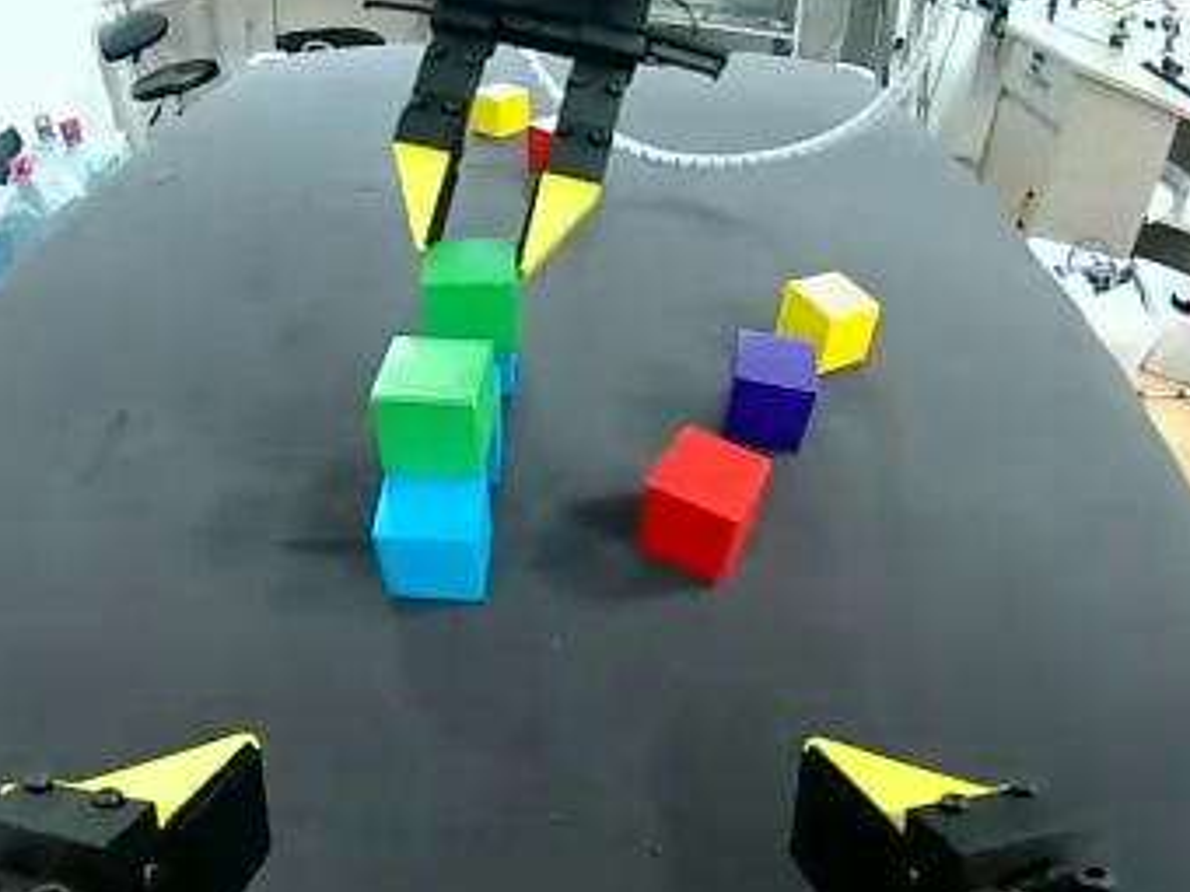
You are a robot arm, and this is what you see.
From the look of it, the purple cube at pixel <778, 369> is 0.250 m from the camera.
Between the yellow cube at pixel <824, 309> and the red cube at pixel <708, 484>, the more distant from the lens is the yellow cube.
In camera coordinates, the blue cube at pixel <435, 519> has a depth of 0.205 m.
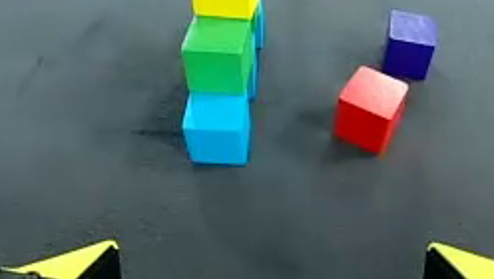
From the look of it, the purple cube at pixel <413, 32> is 0.250 m from the camera.
In camera coordinates, the red cube at pixel <373, 98> has a depth of 0.214 m.
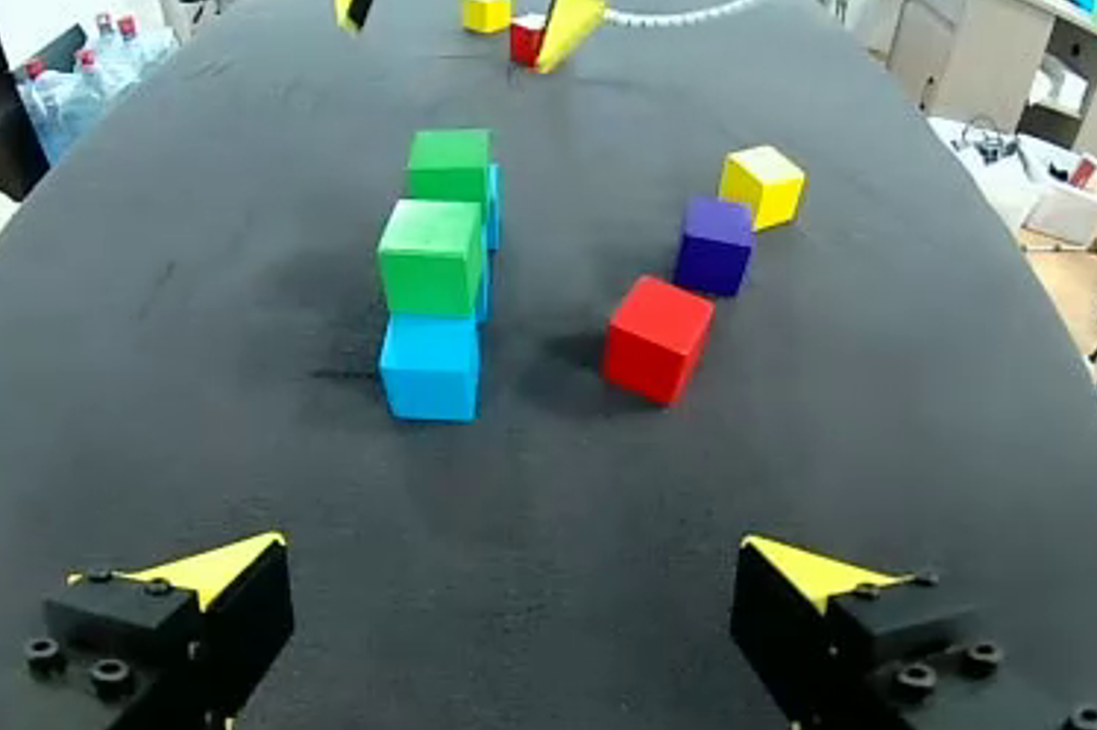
From the look of it, the yellow cube at pixel <764, 183> is 0.275 m from the camera.
In camera coordinates, the red cube at pixel <661, 323> has a depth of 0.214 m.
